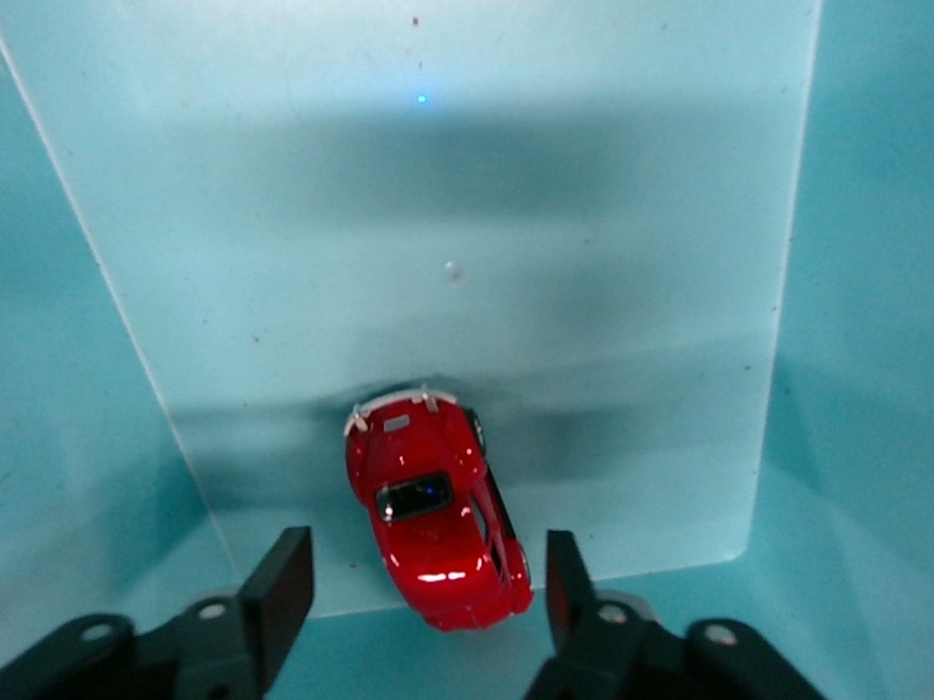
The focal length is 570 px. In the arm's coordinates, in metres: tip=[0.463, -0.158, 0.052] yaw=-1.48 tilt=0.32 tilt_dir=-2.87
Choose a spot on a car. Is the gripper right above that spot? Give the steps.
Car: at (419, 474)
Where the gripper would land: (432, 514)
Offset right in the image ≈ -0.003 m
Offset up in the image ≈ 0.012 m
Image right, in the arm's axes = (cos(yaw), sin(yaw)) = (cos(-1.48), sin(-1.48)) = (0.091, -0.996)
Image up, in the arm's axes = (-sin(yaw), cos(yaw)) = (0.996, 0.091)
Move = offset right * image right + offset up * image up = -0.003 * (0.091, -0.996) + 0.012 * (0.996, 0.091) = (0.012, 0.004) m
New position = tip + move = (0.463, -0.158) + (0.012, 0.004) = (0.475, -0.154) m
Length of the move = sqrt(0.012^2 + 0.004^2) = 0.013 m
Lined up (within 0.02 m)? 0.013 < 0.02, so yes
